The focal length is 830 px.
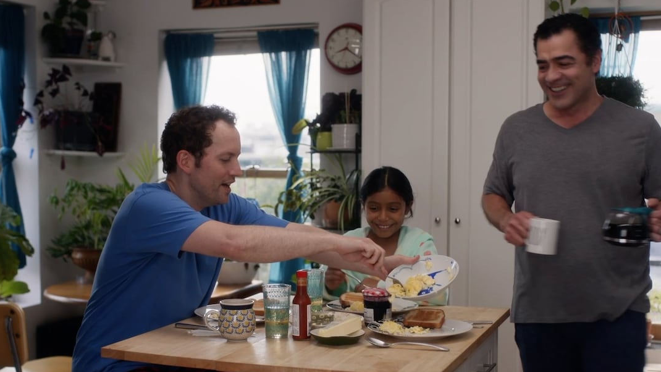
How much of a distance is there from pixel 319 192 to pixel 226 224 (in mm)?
1967

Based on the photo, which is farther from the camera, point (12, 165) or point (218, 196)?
point (12, 165)

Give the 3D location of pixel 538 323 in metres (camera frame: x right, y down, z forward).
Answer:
(0.59, 0.39, 2.36)

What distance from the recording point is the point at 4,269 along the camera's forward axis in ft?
13.4

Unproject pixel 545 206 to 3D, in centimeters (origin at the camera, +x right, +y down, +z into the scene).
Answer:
(61, 6, 236)

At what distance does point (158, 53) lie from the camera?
4983 millimetres

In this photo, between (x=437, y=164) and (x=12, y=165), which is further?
(x=12, y=165)

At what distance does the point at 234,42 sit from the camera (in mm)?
4962

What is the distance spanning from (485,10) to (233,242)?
2.09 meters

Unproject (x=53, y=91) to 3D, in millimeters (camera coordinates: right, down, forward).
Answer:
(-1563, -531, 4731)

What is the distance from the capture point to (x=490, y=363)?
2580 mm

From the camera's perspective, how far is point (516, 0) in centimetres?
379

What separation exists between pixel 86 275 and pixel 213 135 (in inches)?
93.5

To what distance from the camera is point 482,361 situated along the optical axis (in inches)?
97.3

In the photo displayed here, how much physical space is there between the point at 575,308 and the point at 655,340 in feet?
6.77

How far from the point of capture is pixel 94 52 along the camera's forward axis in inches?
193

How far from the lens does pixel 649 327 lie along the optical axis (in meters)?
4.04

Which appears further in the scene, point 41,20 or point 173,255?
point 41,20

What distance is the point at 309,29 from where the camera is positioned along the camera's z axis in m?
4.76

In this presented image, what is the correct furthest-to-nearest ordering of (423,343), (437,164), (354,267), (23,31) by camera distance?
(23,31), (437,164), (354,267), (423,343)

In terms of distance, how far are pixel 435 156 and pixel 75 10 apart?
7.56 feet

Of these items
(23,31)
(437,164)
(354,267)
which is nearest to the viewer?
(354,267)

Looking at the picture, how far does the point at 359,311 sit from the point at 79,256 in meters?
2.30
